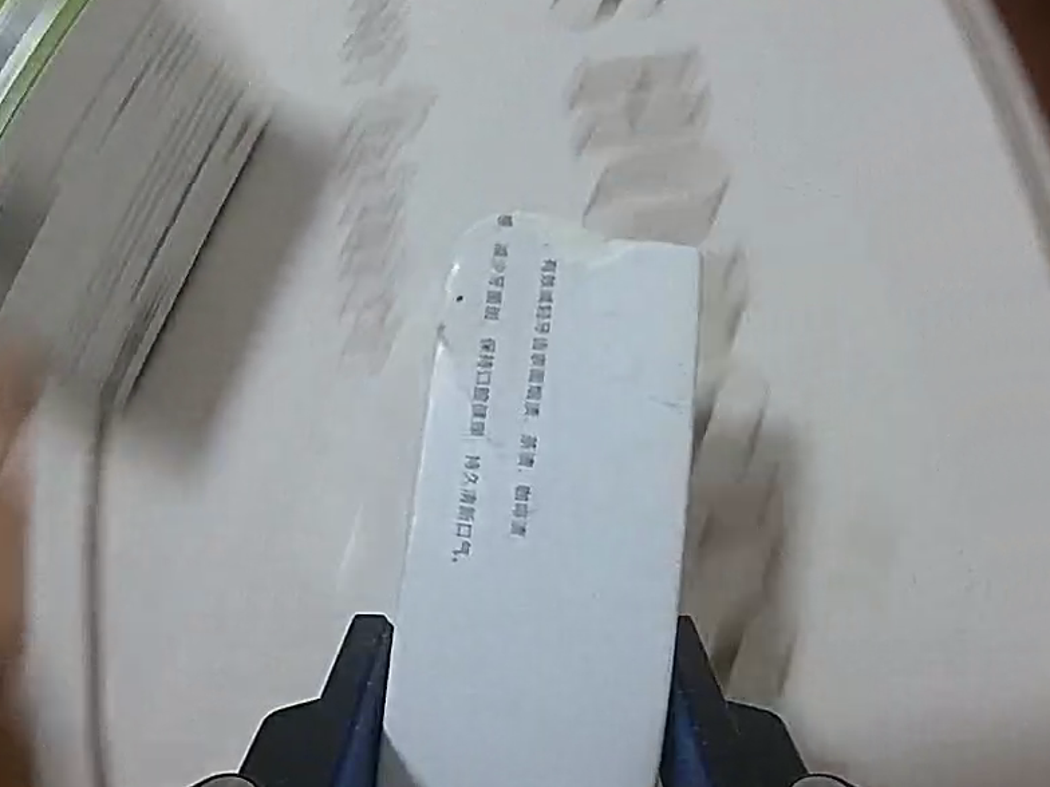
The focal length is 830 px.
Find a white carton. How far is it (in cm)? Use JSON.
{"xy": [541, 632], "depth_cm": 8.8}
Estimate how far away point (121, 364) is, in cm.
17.4
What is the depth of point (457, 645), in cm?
8.8
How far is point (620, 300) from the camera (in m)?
0.10
